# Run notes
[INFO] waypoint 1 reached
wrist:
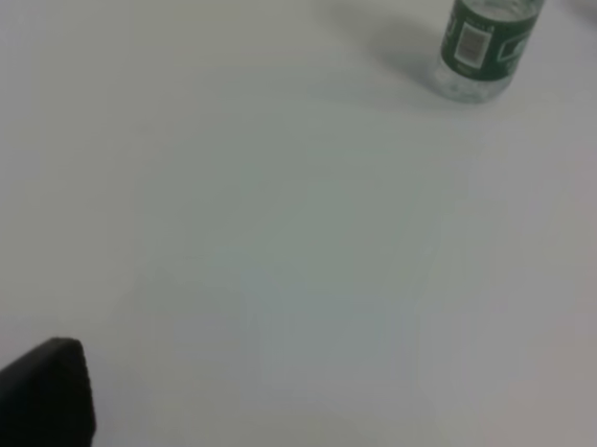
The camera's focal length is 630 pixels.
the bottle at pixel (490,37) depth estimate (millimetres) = 420
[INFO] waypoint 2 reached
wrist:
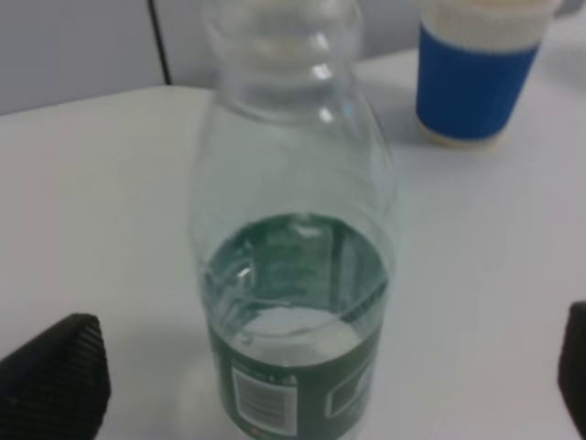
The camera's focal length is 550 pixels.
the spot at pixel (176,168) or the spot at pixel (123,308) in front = spot at pixel (123,308)
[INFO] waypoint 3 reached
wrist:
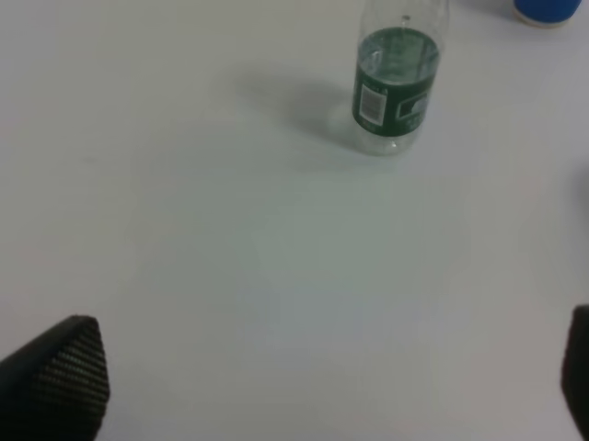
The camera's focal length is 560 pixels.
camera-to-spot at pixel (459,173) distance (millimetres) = 429
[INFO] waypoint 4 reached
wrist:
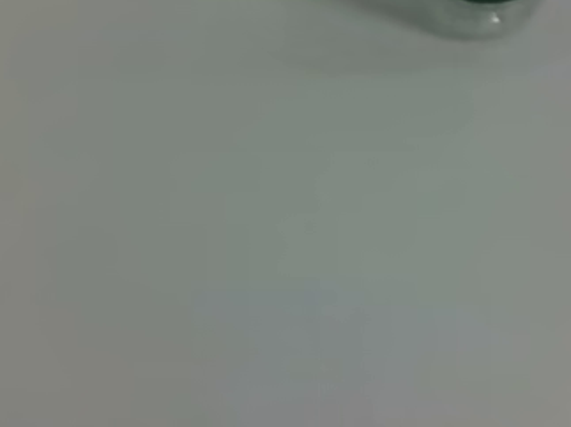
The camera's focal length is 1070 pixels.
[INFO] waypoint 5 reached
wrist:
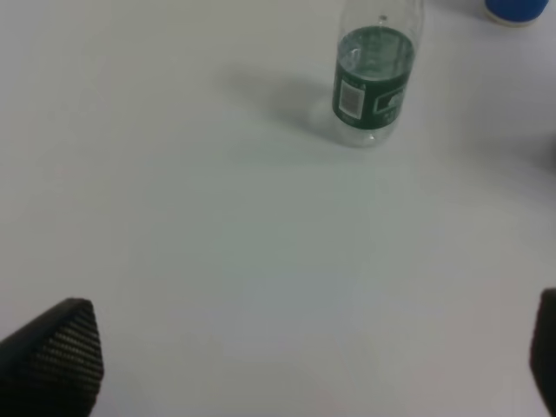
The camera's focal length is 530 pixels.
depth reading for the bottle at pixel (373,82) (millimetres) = 382
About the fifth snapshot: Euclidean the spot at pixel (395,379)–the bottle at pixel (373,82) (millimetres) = 204
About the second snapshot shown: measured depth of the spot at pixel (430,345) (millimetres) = 222
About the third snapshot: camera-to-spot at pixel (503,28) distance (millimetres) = 539
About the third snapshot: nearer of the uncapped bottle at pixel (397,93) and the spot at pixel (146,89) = uncapped bottle at pixel (397,93)
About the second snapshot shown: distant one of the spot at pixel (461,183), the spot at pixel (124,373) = spot at pixel (461,183)
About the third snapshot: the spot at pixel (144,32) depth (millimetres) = 527
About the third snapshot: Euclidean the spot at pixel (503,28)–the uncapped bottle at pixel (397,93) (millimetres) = 222
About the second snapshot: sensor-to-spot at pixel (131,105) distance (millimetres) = 387
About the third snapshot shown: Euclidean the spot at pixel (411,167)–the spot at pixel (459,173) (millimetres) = 36
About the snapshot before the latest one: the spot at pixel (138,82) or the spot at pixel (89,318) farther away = spot at pixel (138,82)
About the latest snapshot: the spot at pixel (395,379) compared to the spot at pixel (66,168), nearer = spot at pixel (395,379)
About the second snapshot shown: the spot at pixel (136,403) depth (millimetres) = 200
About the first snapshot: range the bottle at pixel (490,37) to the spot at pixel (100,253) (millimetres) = 285
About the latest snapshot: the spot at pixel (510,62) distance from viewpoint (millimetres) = 506
